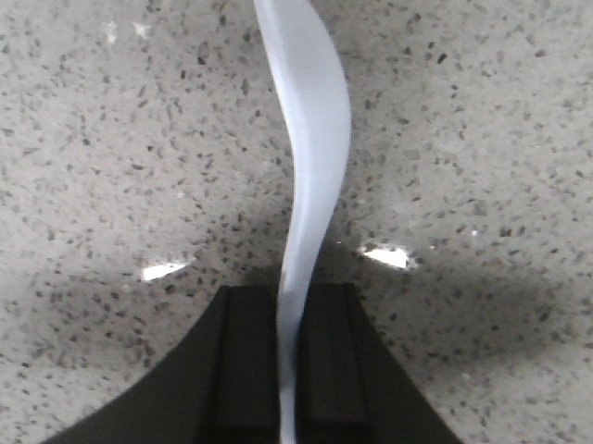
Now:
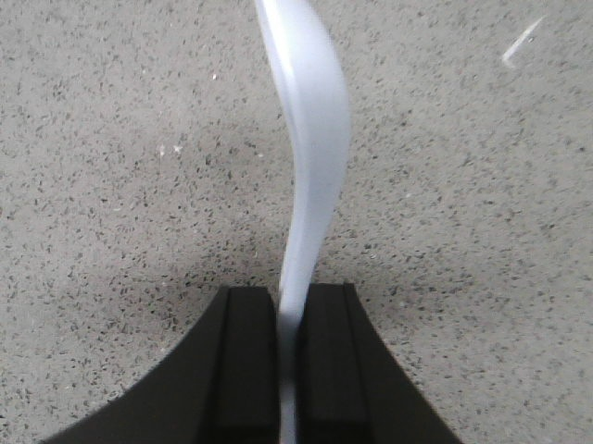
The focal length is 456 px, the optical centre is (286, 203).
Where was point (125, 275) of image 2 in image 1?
[61, 266]
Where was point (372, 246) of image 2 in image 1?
[509, 229]
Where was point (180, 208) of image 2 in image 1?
[153, 148]
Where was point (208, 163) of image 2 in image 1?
[203, 59]
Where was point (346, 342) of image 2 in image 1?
on the gripper
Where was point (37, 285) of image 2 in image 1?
out of view
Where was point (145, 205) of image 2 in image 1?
[89, 141]
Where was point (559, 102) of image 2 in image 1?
out of view
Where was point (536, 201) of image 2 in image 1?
out of view
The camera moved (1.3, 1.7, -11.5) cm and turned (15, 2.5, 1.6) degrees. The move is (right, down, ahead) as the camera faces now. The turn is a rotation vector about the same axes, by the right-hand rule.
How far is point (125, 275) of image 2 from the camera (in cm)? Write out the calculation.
Match in image 1: (61, 266)
Lens distortion: small
Corrected for the turn = (61, 266) rotated by (-15, -2.5, -1.6) degrees = (21, 406)
Disparity in y = 406 - 275 = 131 px
Pixels from centre = 406 - 203 = 203 px
Depth = (focal length * move down - pixels from centre * move ahead) / disparity = (456 * 1.7 - 203 * (-11.5)) / 131 = (775.2 - (-2334.5)) / 131 = 3109.7 / 131 = 23.7 cm
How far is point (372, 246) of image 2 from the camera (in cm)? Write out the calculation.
Match in image 1: (509, 229)
Lens distortion: small
Corrected for the turn = (509, 229) rotated by (-15, -2.5, -1.6) degrees = (497, 345)
Disparity in x = 497 - 372 = 125 px
Pixels from centre = 497 - 286 = 211 px
Depth = (focal length * move right - pixels from centre * move ahead) / disparity = (456 * 1.3 - 211 * (-11.5)) / 125 = (592.8 - (-2426.5)) / 125 = 3019.3 / 125 = 24.2 cm
